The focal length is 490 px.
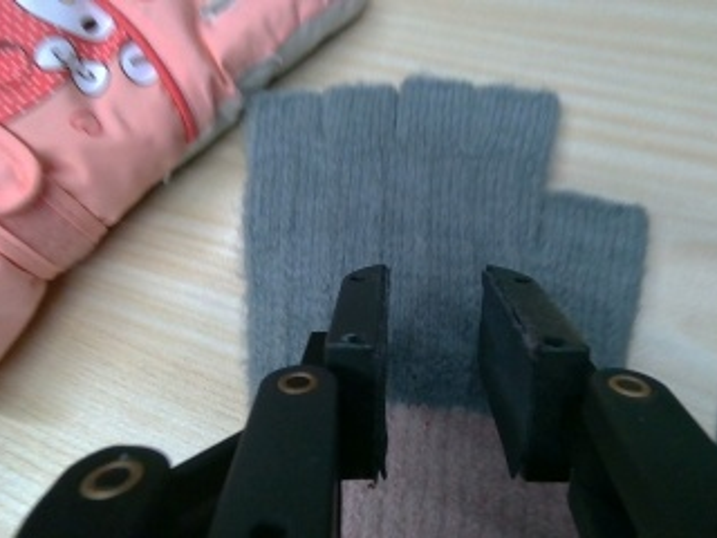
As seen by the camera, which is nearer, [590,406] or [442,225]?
[590,406]

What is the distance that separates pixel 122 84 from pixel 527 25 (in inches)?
4.98

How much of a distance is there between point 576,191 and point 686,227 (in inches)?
1.21

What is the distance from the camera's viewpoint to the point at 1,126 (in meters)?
0.124

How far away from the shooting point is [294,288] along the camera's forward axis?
12.7cm

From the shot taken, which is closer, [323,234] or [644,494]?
[644,494]

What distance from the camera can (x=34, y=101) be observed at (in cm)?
12.6

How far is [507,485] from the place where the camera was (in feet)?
0.373

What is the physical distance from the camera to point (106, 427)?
134 mm

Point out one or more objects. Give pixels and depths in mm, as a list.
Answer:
- pink ski glove (25,135): 124 mm
- knit (415,169): 132 mm

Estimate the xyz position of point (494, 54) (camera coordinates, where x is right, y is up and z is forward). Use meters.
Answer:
(0.045, 0.070, 0.157)

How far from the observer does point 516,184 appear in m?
0.125

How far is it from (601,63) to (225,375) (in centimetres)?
14.8

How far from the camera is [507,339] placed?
0.083m

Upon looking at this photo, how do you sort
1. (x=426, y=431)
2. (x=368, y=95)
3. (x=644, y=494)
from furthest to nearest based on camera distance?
(x=368, y=95) → (x=426, y=431) → (x=644, y=494)

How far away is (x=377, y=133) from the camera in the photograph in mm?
138

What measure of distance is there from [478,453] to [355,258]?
2.27 inches

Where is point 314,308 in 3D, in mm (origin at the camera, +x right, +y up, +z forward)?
(-11, -10, 124)
